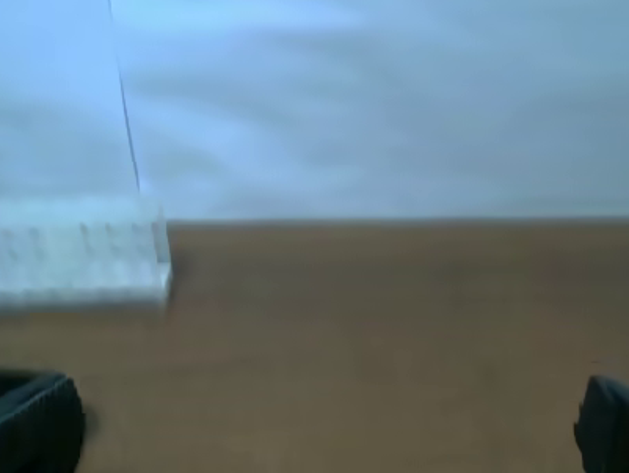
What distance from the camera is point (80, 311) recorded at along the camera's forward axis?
47.3 cm

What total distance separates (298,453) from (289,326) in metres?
0.138

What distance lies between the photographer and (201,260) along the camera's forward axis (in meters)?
0.557

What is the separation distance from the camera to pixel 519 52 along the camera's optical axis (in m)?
0.553

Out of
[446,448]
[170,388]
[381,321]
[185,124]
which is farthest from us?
[185,124]

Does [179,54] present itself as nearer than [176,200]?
Yes

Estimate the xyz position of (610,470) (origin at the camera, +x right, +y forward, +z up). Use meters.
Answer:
(0.050, 0.084, -0.039)

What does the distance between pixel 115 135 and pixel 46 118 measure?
0.252 ft

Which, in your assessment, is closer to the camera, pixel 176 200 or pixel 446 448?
pixel 446 448

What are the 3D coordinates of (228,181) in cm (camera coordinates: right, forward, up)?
(-10.3, 62.4, 6.6)

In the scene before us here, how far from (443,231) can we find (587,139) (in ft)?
0.656

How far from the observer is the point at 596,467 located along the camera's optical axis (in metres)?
0.088

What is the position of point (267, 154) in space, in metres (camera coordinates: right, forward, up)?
(-0.055, 0.609, 0.096)

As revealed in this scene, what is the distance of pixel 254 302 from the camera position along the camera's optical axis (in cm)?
48.3

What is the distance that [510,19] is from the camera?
539 millimetres

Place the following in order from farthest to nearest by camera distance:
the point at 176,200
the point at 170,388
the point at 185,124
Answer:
the point at 176,200 → the point at 185,124 → the point at 170,388

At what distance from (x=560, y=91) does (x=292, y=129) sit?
305mm

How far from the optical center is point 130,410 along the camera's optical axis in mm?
361

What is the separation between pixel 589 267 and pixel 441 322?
0.200 meters

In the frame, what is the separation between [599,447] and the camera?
0.286 ft

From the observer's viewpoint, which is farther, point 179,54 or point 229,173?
point 229,173

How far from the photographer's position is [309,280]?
0.516 meters

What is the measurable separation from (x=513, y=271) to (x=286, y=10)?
360mm
